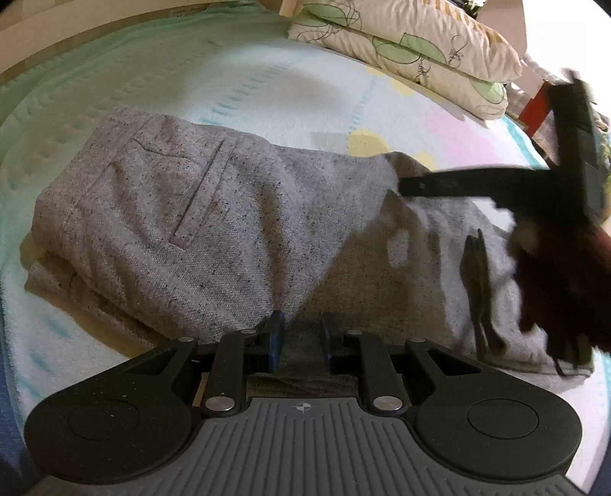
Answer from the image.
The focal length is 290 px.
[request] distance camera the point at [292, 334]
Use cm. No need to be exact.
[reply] ~15 cm
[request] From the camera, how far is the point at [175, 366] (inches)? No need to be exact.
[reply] ~3 in
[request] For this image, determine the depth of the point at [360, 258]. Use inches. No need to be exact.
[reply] ~8 in
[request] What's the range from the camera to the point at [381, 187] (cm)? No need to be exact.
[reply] ~24 cm
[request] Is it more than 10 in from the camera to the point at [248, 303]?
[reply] no
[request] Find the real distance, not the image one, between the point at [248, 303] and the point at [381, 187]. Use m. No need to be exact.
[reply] ~0.16 m
